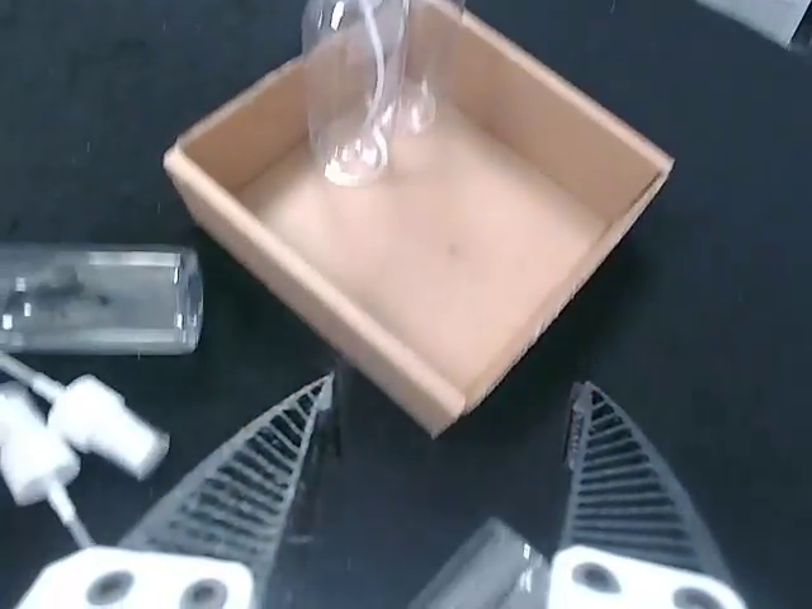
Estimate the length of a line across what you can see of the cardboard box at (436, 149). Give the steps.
Real size ≈ 15.9 cm
Endpoints: (293, 310), (524, 52)
Size in pixels = √((524 − 293)² + (310 − 52)²) = 346 px
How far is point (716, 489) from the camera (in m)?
0.246
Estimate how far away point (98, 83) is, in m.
0.301
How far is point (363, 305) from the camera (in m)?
0.262
